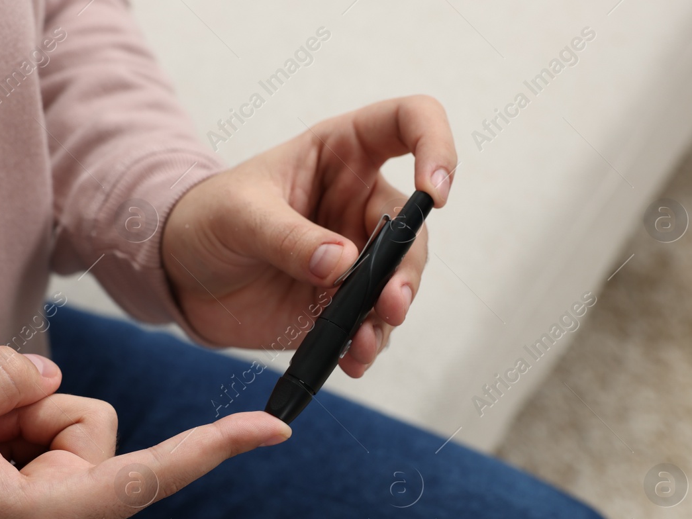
Input: The black lancet pen is how far from the camera?
Output: 38.6cm
Input: Give the 3D distance separating the black lancet pen @ (348, 308) and the pen clip @ (364, 249).
Output: 3.0cm
Input: From the viewpoint of this shot, is the pen clip under 55cm away? Answer yes or no.
Output: yes
Input: So how far away from us is the point at (289, 307) in this picture?
Output: 45.9cm
Input: For this image, determine the depth of the point at (10, 201).
Output: 44.5cm
